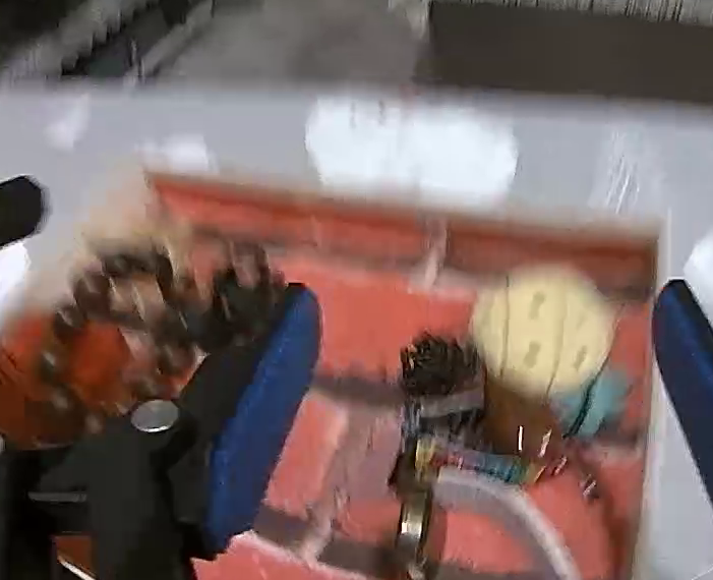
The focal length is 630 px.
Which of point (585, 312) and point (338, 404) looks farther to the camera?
point (338, 404)

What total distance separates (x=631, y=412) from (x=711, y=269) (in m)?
0.10

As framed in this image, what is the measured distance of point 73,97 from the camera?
551 mm

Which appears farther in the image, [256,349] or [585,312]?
[585,312]

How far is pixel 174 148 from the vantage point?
1.505ft

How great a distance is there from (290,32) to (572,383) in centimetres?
234.0

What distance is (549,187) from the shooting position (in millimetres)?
357

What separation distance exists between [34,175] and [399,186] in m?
0.31

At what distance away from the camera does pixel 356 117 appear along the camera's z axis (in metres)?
0.44

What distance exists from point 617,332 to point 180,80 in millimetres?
2197

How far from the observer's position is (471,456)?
0.23 m

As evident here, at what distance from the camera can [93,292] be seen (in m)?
0.33

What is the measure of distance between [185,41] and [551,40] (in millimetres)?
1664

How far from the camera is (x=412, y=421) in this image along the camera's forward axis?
0.24 m

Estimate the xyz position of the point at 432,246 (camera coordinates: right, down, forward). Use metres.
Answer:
(0.041, -0.023, 0.339)

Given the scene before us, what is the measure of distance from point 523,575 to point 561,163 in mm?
252

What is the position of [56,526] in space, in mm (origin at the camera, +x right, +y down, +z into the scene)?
(-44, 36, 80)

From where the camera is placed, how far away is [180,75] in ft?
7.25

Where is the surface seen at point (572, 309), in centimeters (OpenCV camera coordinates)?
(8.8, 1.0, 24.9)

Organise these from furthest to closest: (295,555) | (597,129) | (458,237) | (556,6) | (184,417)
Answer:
(556,6) > (597,129) > (458,237) > (295,555) > (184,417)

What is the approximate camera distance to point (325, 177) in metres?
0.40

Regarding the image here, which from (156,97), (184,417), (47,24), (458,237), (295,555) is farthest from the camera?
(47,24)

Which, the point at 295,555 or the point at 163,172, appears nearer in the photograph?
the point at 295,555
